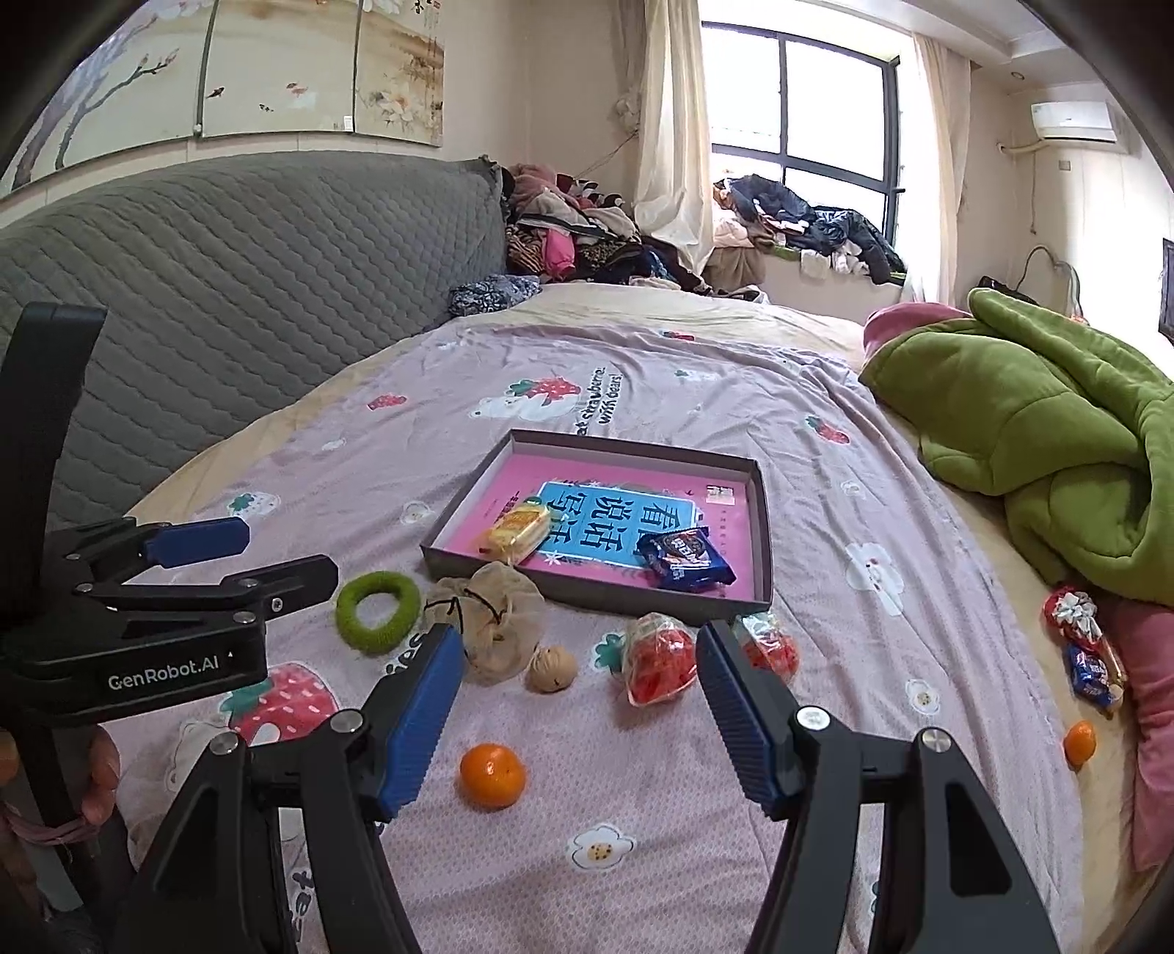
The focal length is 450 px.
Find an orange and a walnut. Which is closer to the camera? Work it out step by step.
Orange: pixel (491, 776), depth ≈ 21.4 cm
Walnut: pixel (552, 667), depth ≈ 27.9 cm
Comparison: 21.4 < 27.9
Closer to the camera: orange
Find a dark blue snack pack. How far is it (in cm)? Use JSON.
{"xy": [686, 558], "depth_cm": 36.8}
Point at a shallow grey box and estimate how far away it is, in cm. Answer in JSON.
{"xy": [763, 543], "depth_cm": 39.2}
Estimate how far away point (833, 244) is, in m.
2.095
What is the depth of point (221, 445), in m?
0.584
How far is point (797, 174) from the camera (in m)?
2.293
